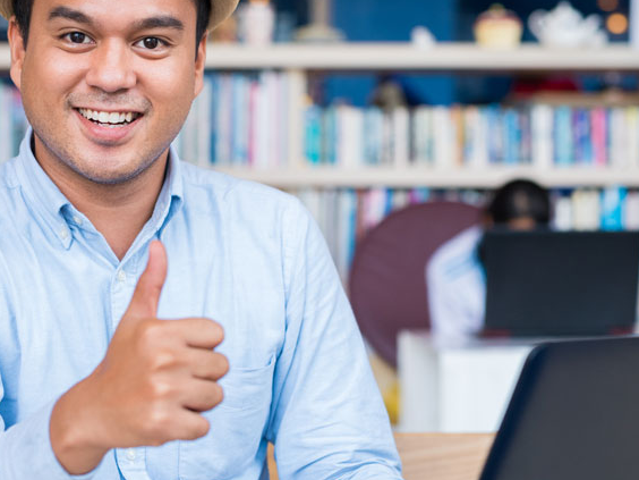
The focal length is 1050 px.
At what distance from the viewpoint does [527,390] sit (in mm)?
664

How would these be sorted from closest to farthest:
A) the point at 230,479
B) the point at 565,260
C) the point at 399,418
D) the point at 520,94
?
the point at 230,479
the point at 565,260
the point at 399,418
the point at 520,94

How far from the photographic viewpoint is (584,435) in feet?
2.29

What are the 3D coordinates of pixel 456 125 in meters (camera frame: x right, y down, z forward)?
(0.50, -0.42, 3.86)

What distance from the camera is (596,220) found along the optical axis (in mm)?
3890

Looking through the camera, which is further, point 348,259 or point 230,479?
point 348,259

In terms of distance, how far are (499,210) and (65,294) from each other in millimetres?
2362

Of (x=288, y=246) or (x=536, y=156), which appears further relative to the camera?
(x=536, y=156)

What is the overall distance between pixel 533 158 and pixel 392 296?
72 centimetres

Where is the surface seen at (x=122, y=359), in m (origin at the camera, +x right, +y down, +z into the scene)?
(-0.14, 0.08, 0.74)

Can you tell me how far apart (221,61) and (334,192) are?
62 centimetres

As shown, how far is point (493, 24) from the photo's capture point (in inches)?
151

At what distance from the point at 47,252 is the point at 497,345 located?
1.82 metres

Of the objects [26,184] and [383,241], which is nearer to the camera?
[26,184]

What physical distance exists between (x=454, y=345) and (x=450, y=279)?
2.18ft

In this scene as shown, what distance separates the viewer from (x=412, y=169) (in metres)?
3.80

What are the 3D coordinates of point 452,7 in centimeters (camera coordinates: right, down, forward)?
(67, -118, 534)

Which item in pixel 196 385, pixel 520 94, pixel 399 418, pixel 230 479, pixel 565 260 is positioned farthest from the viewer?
pixel 520 94

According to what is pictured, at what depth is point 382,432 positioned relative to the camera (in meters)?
1.25

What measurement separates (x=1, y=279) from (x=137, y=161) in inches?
8.1

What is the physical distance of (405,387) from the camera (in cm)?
319

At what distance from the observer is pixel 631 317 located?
113 inches

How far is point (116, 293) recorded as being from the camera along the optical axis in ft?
3.93
